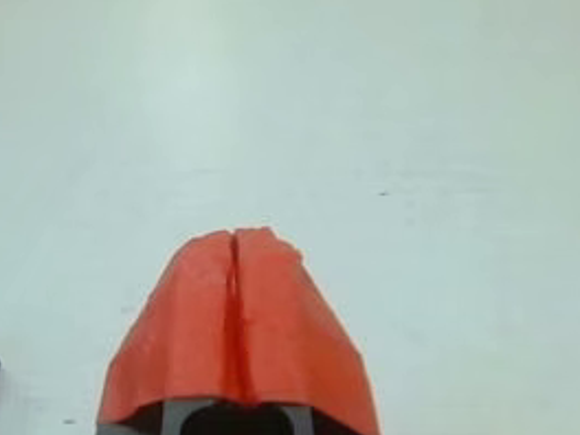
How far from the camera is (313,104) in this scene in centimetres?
37.7

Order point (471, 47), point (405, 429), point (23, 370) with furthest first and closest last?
point (471, 47), point (23, 370), point (405, 429)

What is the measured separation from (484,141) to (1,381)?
23.8cm

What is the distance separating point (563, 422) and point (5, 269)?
21.2 centimetres

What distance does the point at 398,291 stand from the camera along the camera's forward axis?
23.4 cm

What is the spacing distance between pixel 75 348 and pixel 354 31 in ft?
1.093

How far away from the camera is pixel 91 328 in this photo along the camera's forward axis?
0.743ft

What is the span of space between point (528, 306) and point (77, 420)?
150mm

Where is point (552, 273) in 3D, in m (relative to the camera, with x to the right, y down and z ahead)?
(0.091, 0.020, 0.236)

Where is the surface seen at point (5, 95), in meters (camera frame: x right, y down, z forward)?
(-0.189, -0.081, 0.434)

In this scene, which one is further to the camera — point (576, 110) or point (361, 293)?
point (576, 110)

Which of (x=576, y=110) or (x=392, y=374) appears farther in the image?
(x=576, y=110)

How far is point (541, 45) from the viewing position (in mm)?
425

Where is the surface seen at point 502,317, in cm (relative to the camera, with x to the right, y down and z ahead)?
(6.9, 3.3, 21.9)

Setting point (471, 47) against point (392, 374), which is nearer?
point (392, 374)

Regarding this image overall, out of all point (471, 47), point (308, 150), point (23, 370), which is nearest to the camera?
point (23, 370)

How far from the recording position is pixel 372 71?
413mm

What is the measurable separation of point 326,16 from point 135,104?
18.1 cm

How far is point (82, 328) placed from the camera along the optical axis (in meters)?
0.227

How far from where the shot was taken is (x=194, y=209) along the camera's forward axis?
29.1 cm

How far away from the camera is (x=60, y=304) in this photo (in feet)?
0.787

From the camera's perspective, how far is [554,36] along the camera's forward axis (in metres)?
0.434

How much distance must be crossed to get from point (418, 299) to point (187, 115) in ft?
0.661
